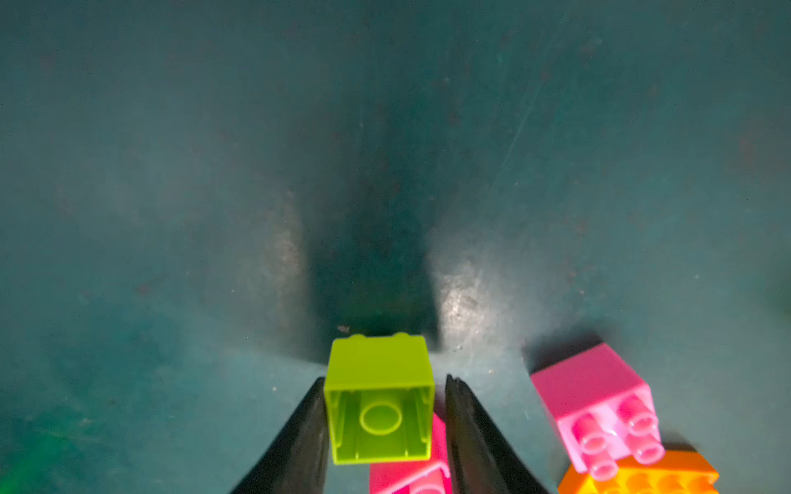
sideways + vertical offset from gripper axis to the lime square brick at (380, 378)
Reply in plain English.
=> 0 cm to the left and 2 cm up to line up with the lime square brick at (380, 378).
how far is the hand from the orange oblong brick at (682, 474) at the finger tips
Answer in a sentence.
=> The fingertips are 13 cm from the orange oblong brick at (682, 474).
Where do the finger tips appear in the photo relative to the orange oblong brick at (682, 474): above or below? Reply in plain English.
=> The finger tips appear above the orange oblong brick at (682, 474) in the photo.
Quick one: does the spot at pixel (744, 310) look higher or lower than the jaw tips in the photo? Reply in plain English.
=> The spot at pixel (744, 310) is higher in the photo.
